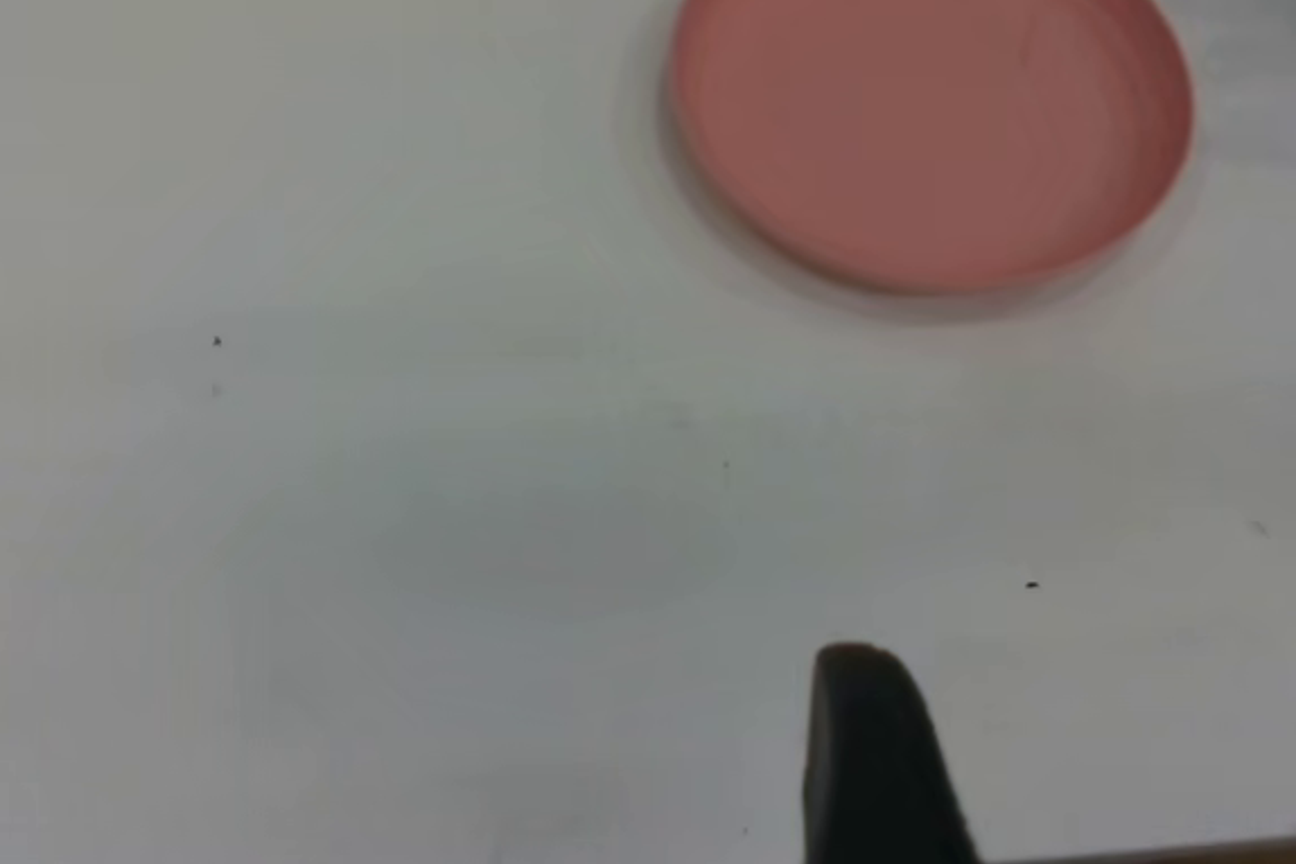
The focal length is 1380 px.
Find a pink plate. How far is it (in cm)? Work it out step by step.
Pixel: (931, 91)
Edges: (673, 89), (1191, 89)
Span in the image = 1191 − 673 = 518 px
Physical span ≈ 17.6 cm
Distance = focal length × physical span ÷ span in the image = 1380 × 17.6 ÷ 518 = 46.9 cm
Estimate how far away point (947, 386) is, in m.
0.440
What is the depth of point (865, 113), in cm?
47.6
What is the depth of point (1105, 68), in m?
0.490
